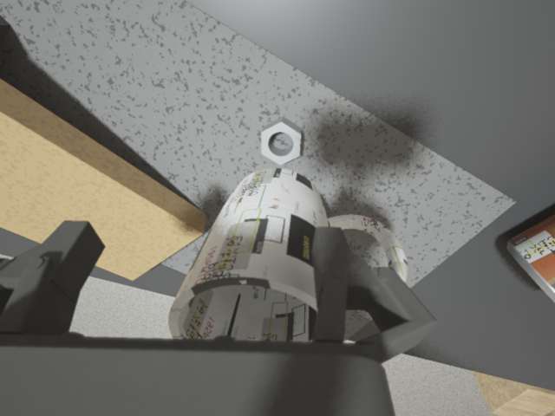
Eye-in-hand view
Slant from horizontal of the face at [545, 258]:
77 degrees
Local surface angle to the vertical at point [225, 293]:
1 degree
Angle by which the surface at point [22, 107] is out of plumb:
0 degrees
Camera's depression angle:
57 degrees
